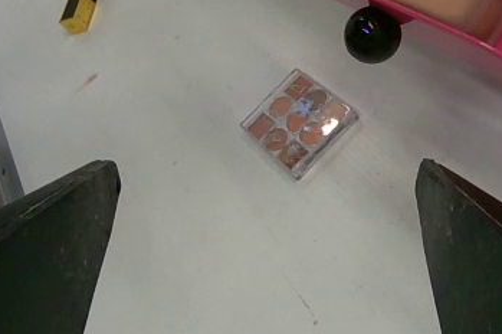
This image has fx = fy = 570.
Q1. Any idea how wide the palette at (301, 117) is? [centimeters] Answer in JSON.
A1. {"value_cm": 6.7}

Q2. Which is closest to the camera between the black knob at (371, 30) and the palette at (301, 117)? Answer in JSON.
A2. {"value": "black knob"}

